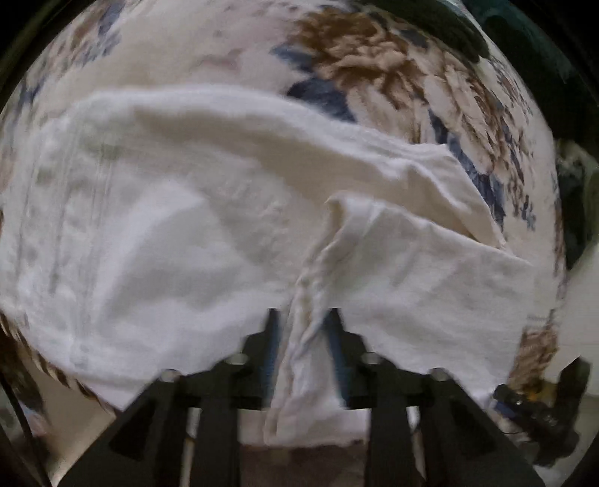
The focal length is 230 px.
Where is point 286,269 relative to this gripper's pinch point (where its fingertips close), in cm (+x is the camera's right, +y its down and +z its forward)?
(-0.9, -2.5, 1.2)

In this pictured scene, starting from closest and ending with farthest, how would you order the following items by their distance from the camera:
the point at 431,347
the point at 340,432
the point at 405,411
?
1. the point at 405,411
2. the point at 340,432
3. the point at 431,347

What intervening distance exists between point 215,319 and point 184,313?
20 mm

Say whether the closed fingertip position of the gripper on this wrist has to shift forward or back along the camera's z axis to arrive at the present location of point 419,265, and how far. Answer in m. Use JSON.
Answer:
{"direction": "forward", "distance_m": 0.027}

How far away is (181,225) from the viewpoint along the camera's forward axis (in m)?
0.12

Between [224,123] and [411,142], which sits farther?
[411,142]

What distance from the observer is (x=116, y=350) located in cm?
10.2

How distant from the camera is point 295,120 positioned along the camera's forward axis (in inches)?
5.41

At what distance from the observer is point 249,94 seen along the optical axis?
5.16 inches

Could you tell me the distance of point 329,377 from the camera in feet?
0.43

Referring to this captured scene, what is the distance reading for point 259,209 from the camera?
0.14m

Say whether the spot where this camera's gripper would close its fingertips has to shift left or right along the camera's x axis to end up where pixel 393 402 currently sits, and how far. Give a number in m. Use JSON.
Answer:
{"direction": "right", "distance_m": 0.030}

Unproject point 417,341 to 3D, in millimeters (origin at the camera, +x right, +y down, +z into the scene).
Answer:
(89, 67, 151)

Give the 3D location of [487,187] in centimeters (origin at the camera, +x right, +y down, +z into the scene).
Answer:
(20.5, -7.3, 18.5)

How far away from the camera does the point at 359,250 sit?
0.478ft

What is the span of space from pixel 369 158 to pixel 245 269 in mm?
113

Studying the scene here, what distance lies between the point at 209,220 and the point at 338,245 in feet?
0.27

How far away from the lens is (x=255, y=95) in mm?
132

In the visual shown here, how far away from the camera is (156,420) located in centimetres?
4.8

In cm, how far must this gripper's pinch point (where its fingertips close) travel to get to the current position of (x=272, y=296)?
2.1

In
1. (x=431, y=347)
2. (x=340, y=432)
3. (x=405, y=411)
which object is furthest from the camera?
(x=431, y=347)

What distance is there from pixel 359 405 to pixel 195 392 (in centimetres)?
6.0

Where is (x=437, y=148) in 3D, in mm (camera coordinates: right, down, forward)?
(119, -93, 162)

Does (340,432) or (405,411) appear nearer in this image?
(405,411)

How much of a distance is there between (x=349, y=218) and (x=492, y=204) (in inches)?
7.65

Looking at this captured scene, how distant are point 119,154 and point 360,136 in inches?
7.05

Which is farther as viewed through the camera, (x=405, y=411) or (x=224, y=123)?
(x=224, y=123)
